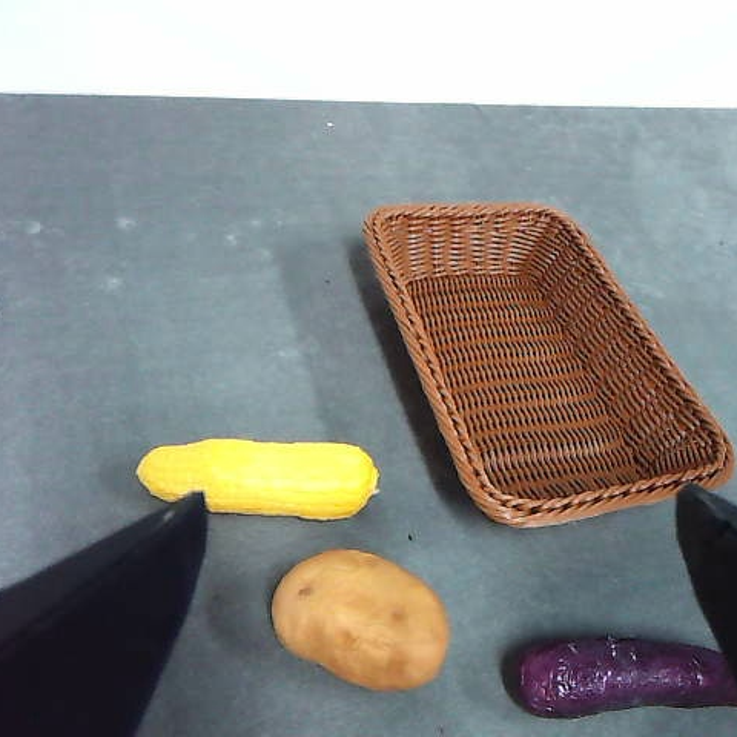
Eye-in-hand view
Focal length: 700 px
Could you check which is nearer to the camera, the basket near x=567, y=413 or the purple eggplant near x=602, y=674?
the purple eggplant
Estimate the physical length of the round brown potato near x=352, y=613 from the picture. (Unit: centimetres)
~9.1 centimetres
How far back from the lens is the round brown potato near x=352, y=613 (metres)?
~0.342 metres
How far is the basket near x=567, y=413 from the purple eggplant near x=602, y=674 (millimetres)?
~212 millimetres
